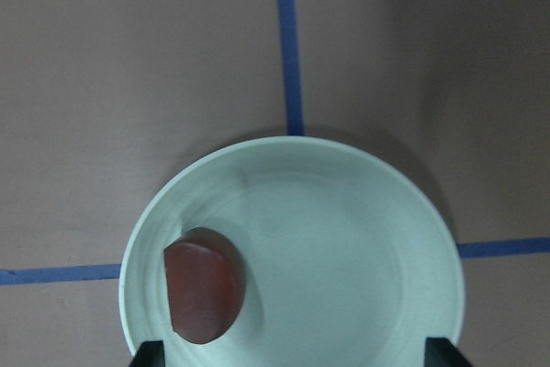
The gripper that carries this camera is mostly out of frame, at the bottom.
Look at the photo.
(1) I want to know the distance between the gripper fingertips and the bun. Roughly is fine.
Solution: About 8 cm.
